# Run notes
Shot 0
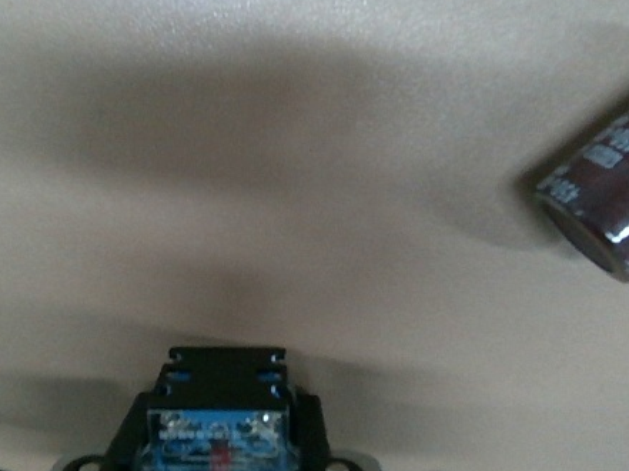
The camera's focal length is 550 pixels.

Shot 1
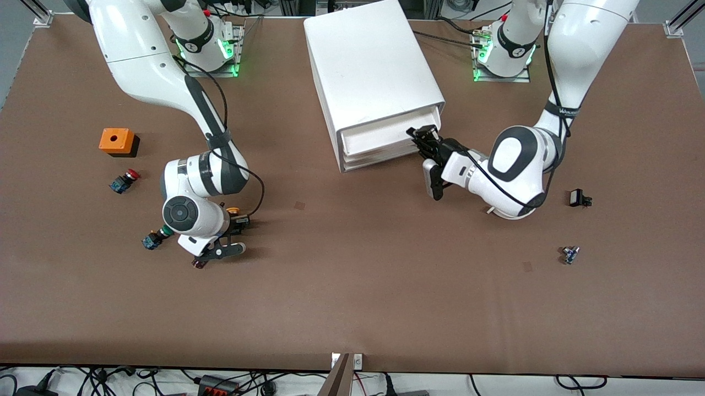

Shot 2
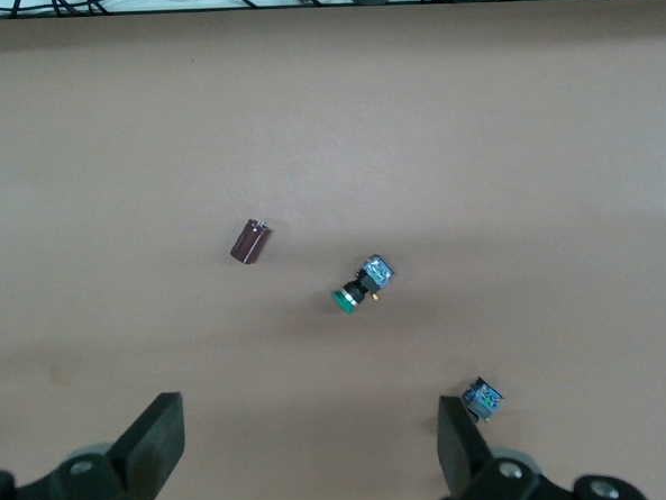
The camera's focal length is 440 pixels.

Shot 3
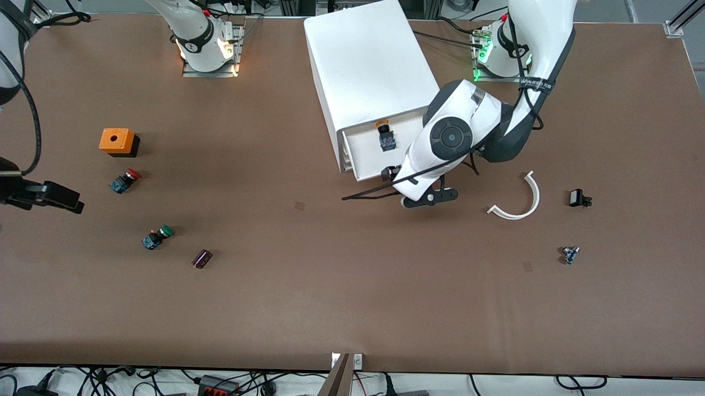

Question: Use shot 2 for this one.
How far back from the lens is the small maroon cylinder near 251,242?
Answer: Roughly 53.9cm.

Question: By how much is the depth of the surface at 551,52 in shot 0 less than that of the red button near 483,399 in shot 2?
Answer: 42.0cm.

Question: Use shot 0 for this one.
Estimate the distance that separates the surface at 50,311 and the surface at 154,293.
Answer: Roughly 2.9cm.

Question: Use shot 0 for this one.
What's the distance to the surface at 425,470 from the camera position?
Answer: Roughly 16.8cm.

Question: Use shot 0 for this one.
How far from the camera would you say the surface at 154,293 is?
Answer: Roughly 14.4cm.

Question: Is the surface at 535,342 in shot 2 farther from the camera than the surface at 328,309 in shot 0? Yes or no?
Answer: Yes.

